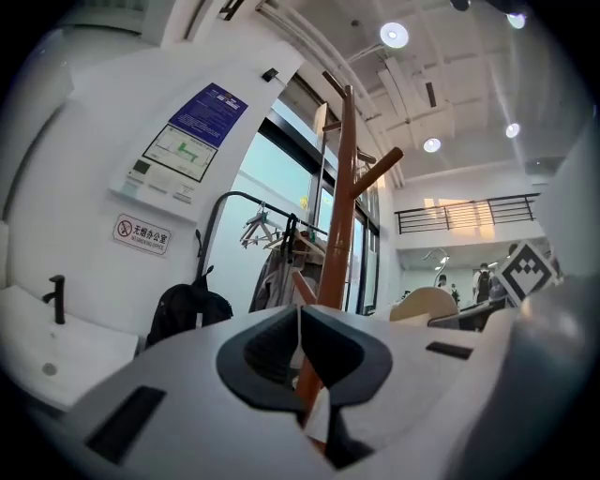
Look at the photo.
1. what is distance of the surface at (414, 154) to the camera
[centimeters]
383.4 centimeters.
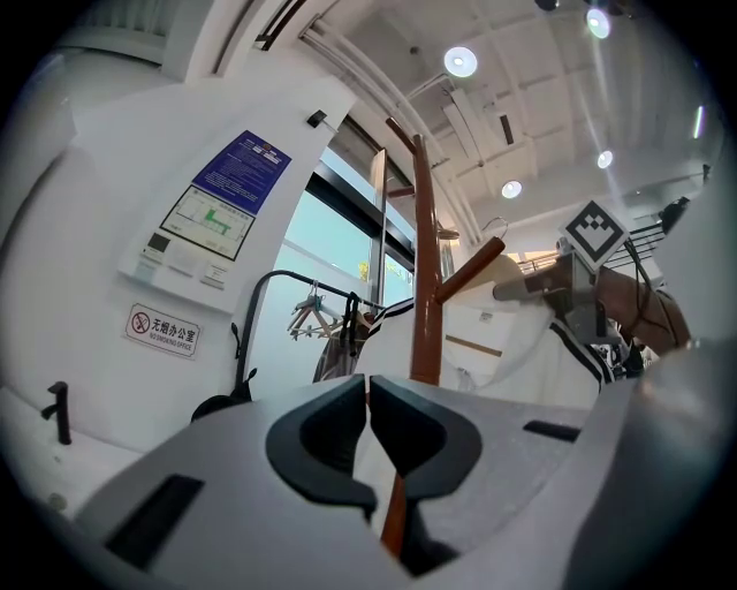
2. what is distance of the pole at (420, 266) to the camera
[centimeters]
20.9 centimeters.
